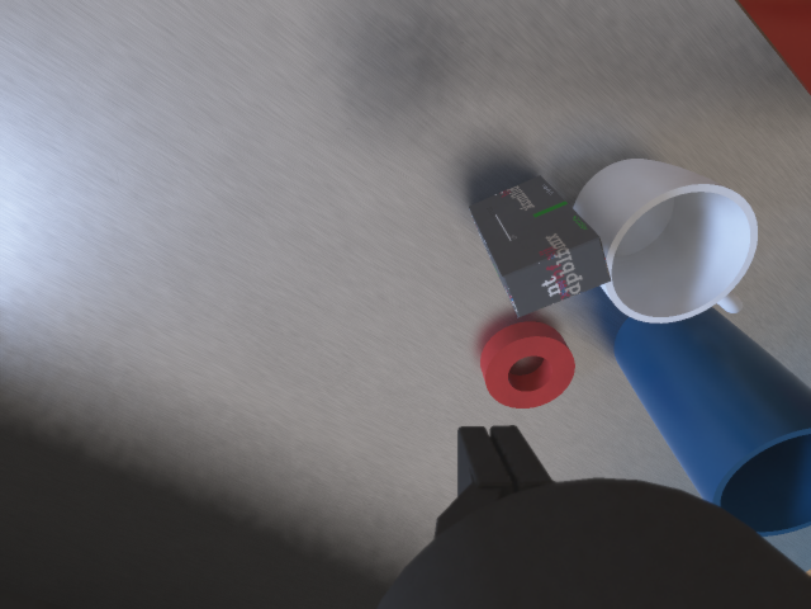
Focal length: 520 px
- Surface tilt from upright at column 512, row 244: 0 degrees
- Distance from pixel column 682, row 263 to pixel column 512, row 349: 11.8 cm
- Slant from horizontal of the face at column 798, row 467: 89 degrees
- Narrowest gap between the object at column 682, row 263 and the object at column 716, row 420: 1.2 cm
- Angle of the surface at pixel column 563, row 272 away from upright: 90 degrees
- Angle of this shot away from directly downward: 31 degrees
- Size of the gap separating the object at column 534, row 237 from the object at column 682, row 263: 0.8 cm
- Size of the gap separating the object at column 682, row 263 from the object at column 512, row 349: 5.5 cm
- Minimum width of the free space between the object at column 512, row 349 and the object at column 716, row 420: 3.5 cm
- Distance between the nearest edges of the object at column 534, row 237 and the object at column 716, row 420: 10.2 cm
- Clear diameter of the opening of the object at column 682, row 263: 7.2 cm
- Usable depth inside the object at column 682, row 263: 6.7 cm
